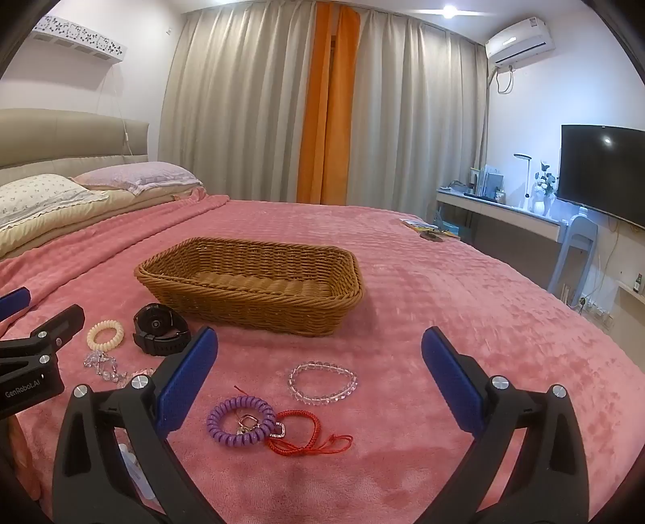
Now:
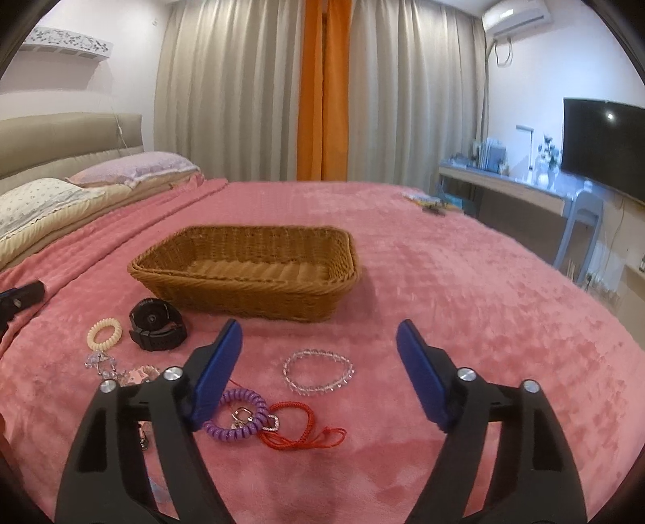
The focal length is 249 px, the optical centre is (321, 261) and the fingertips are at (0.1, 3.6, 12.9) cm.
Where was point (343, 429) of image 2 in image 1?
[349, 436]
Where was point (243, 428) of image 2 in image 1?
[251, 434]
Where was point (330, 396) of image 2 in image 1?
[335, 406]
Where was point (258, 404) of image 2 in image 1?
[266, 411]
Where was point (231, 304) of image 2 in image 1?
[236, 315]
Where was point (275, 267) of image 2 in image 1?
[279, 283]
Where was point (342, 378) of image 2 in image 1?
[346, 389]
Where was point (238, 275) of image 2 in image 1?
[245, 287]
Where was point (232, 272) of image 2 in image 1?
[238, 284]
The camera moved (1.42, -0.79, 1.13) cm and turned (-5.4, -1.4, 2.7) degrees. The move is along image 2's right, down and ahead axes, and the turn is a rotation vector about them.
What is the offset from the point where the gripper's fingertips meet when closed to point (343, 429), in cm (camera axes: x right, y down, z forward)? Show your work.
Match in image 1: (349, 436)
Lens distortion: too large to triangulate
Depth ≈ 14.4 cm
Right of the camera ≈ 1.5 cm
Down from the camera ≈ 11.7 cm
Offset = (right, down, depth) − fingertips = (1.5, 11.7, 14.4) − (0.1, 3.6, 12.9) = (1.4, 8.1, 1.5) cm
Between the fingers? no
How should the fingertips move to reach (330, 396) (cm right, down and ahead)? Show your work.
Match in image 1: (335, 406)
Lens distortion: too large to triangulate
Depth ≈ 18.2 cm
Right of the camera ≈ 0.7 cm
Down from the camera ≈ 11.0 cm
Offset = (right, down, depth) − fingertips = (0.7, 11.0, 18.2) − (0.1, 3.6, 12.9) = (0.6, 7.4, 5.3) cm
Between the fingers? no
